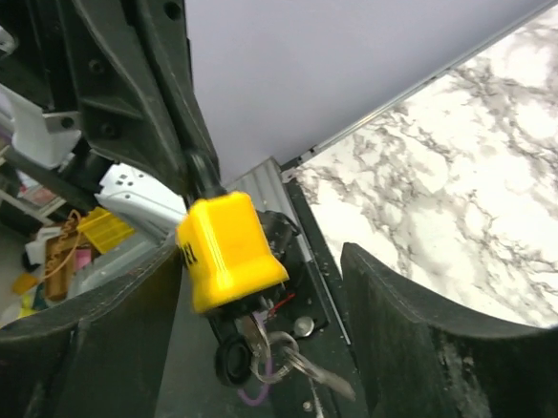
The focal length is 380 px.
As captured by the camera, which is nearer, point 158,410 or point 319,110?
point 158,410

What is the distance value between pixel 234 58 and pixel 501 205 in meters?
0.461

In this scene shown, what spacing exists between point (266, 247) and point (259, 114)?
0.615 m

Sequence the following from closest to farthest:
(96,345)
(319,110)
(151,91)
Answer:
(96,345), (151,91), (319,110)

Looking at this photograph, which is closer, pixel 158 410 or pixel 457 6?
pixel 158 410

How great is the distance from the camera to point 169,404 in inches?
22.43

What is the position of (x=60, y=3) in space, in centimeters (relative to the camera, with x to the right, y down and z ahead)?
(-9.4, -8.8, 15.7)

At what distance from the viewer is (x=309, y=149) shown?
2.595 feet

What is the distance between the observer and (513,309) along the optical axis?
0.415 meters

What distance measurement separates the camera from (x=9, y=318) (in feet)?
7.231

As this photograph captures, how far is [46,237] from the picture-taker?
2.125 meters

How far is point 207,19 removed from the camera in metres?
0.570

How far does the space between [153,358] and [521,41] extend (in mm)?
756

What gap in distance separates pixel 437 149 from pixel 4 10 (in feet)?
1.815

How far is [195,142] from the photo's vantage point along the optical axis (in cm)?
14.8

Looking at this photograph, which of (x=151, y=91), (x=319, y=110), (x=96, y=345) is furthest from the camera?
(x=319, y=110)

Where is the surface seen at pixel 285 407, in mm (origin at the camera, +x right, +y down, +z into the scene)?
(8, 252, 479)

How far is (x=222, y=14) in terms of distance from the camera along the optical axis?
1.872ft

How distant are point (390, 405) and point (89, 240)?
2126 mm

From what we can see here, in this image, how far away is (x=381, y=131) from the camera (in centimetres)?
67.1

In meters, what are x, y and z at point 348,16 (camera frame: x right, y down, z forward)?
(0.116, -0.323, 0.621)

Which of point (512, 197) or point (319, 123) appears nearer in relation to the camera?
point (512, 197)

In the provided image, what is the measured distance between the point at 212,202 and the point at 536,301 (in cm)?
42.7
